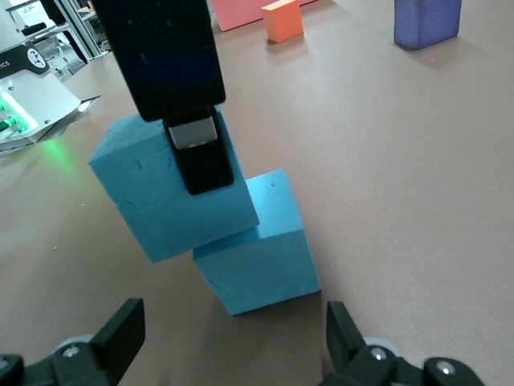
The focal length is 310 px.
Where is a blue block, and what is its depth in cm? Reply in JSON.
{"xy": [259, 267], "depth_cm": 17.8}
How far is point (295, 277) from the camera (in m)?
0.187
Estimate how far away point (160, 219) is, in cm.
14.6
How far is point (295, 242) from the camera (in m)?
0.168
